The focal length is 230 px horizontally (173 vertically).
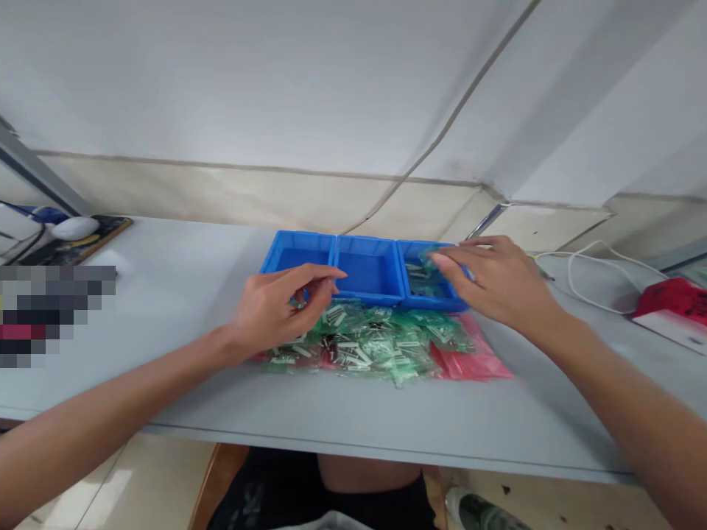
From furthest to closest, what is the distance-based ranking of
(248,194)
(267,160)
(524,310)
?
(248,194), (267,160), (524,310)

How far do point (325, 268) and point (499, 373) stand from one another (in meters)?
0.261

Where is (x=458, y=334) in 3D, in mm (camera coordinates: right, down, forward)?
(127, 115, 310)

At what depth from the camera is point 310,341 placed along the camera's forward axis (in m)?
0.266

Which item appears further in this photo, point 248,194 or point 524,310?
point 248,194

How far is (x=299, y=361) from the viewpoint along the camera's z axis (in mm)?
254

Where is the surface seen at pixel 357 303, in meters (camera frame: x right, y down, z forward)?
(0.004, 0.069, 0.318)

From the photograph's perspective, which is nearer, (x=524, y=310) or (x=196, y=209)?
(x=524, y=310)

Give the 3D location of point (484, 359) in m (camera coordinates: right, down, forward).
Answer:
(0.151, 0.147, 0.297)

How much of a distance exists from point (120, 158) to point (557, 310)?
72.6cm

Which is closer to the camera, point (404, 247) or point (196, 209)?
point (404, 247)

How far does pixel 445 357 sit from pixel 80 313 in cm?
52.6

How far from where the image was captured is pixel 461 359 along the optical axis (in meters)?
0.287

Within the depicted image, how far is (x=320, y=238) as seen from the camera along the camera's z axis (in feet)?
1.261

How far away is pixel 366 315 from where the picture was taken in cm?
29.5

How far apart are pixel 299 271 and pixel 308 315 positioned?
0.052 meters

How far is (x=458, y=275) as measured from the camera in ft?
0.895

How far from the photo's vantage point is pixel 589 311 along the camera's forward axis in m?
0.429

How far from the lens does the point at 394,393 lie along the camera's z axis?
25.5 centimetres

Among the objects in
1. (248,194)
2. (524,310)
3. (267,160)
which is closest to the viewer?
(524,310)

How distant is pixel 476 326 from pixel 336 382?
21.5 centimetres

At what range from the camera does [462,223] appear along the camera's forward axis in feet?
1.699

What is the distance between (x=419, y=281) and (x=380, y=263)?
75 mm
